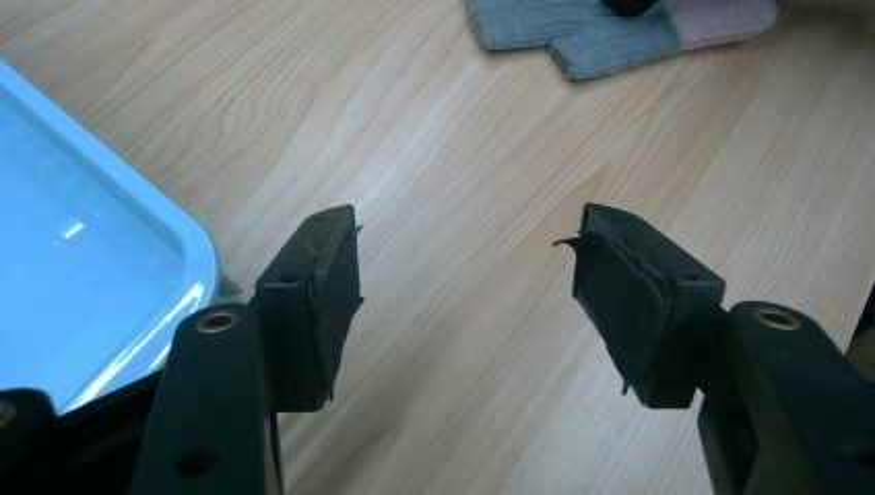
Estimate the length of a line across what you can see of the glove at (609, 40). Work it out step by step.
Real span ≈ 14.9 cm
Endpoints: (477, 40), (743, 40)
Span in pixels = 743 − 477 = 266 px
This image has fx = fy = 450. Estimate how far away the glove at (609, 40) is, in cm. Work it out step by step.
Depth = focal length × real span ÷ span in pixels = 450 × 14.9 ÷ 266 = 25.2 cm
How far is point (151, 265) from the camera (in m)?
0.190
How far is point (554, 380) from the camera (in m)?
0.175
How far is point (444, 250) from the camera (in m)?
0.195
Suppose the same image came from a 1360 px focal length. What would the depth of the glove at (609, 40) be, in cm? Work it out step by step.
Depth = focal length × real span ÷ span in pixels = 1360 × 14.9 ÷ 266 = 76.2 cm
